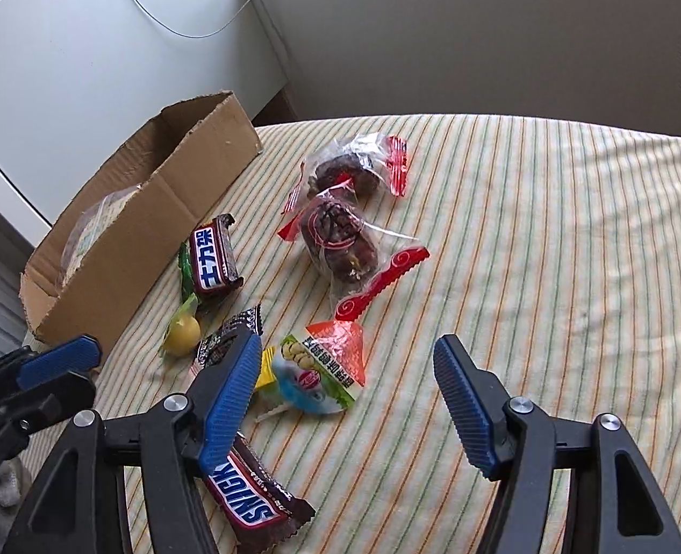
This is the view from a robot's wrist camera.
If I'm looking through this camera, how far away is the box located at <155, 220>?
0.215 m
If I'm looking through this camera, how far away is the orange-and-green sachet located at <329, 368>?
0.143 m
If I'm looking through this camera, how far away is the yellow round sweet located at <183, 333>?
0.174 m
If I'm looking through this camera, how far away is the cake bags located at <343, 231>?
0.165 m
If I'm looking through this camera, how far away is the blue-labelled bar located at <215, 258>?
0.202 m
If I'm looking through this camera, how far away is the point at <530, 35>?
0.411 m
